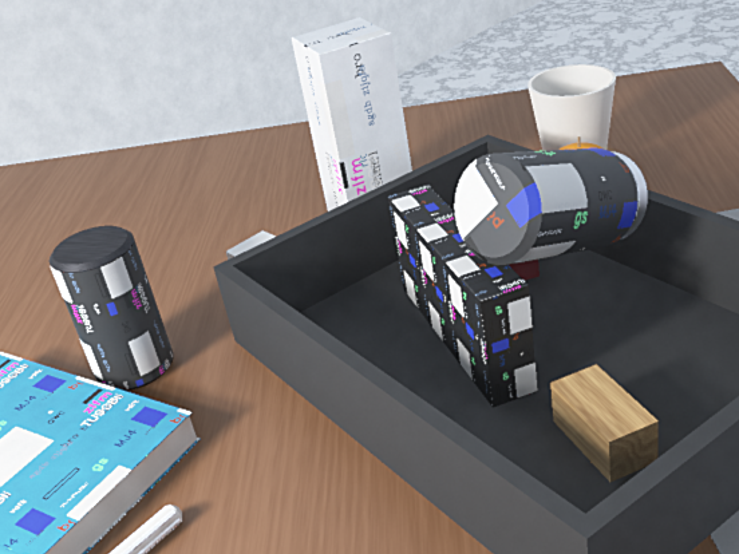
In this picture, how far from the camera is the box at pixel (465, 297) in cm? Format: JSON
Answer:
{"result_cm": 64.3}
How far away does the surface at (375, 149) sit from the point where this was shot in cm? Format: JSON
Answer:
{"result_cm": 87.7}
Estimate the distance from the camera to the block at pixel (605, 422). Measure in cm. Format: JSON
Answer:
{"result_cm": 58.2}
Depth estimate for the can at pixel (113, 307), please. Measure in cm. Format: JSON
Answer:
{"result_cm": 71.4}
quick q: the surface at (524, 388) farther from cam than the surface at (2, 185)? Format: JSON
Answer:
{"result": false}
Quick one: depth of the surface at (687, 196) in cm? Format: JSON
Answer:
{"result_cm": 87.7}
I'd like the distance from the camera to the surface at (126, 388). Measure in cm. Format: JSON
Answer:
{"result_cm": 75.3}
